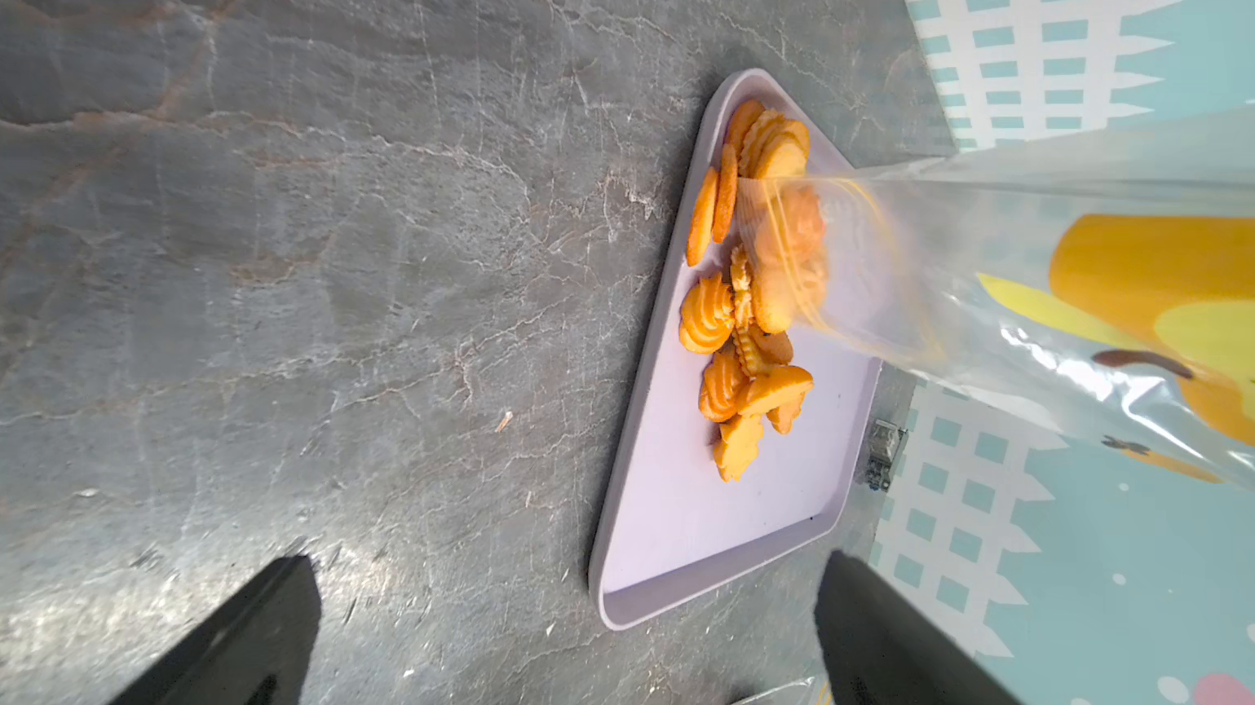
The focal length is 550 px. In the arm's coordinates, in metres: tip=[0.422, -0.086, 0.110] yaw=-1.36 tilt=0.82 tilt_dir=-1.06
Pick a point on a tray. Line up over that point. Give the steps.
Tray: pixel (687, 534)
Going straight down, the gripper lands at: (330, 408)
Gap right in the picture ≈ 0.199 m
Gap up in the picture ≈ -0.147 m
Picture right, in the arm's axes = (cos(yaw), sin(yaw)) = (cos(-1.36), sin(-1.36)) = (0.209, -0.978)
Picture up, in the arm's axes = (-sin(yaw), cos(yaw)) = (0.978, 0.209)
Move = gap right × picture right + gap up × picture up = 0.199 × (0.209, -0.978) + (-0.147) × (0.978, 0.209) = (-0.102, -0.225) m
Target = tip + move = (0.422, -0.086) + (-0.102, -0.225) = (0.320, -0.311) m
Distance to move = √((-0.102)² + (-0.225)²) = 0.247 m
Already lined up (within 0.02 m)? 0.247 ≥ 0.02, so no
